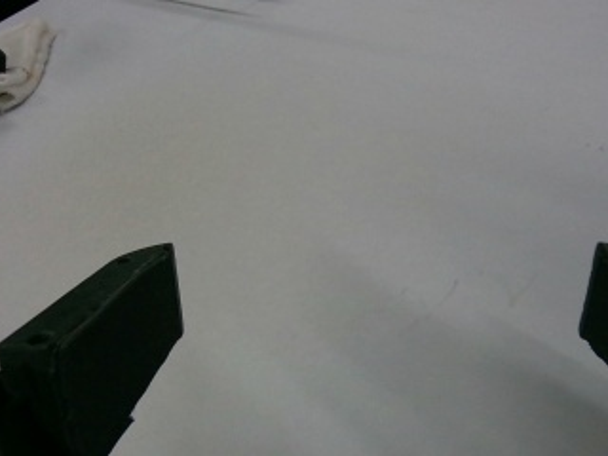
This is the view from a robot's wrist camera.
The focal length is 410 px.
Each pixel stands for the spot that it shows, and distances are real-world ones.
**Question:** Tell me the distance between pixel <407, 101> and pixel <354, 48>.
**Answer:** 2.7 inches

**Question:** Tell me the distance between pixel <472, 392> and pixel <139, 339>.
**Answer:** 3.6 inches

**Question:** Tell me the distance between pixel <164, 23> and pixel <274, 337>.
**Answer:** 12.7 inches

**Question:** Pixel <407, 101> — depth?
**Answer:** 8.0 inches

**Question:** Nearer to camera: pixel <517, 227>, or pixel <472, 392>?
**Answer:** pixel <472, 392>

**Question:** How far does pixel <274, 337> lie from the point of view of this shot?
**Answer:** 5.8 inches

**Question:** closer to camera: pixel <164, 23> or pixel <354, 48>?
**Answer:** pixel <354, 48>

